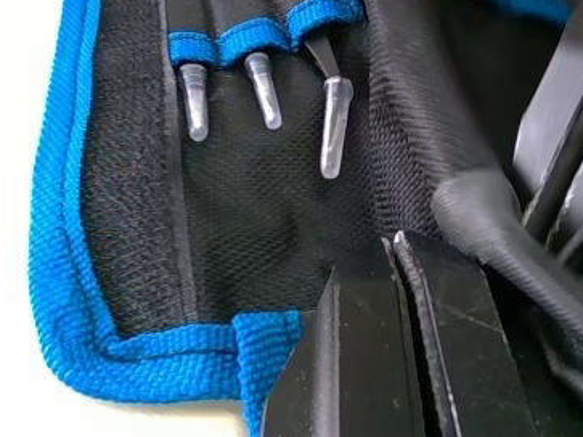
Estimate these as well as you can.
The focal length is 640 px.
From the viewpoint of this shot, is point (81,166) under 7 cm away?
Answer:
no
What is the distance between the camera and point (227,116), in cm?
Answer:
12.7 cm
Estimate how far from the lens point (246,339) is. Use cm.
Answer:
9.1 cm
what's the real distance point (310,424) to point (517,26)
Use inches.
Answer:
4.4 in
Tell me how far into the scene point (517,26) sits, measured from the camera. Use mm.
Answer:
138 mm
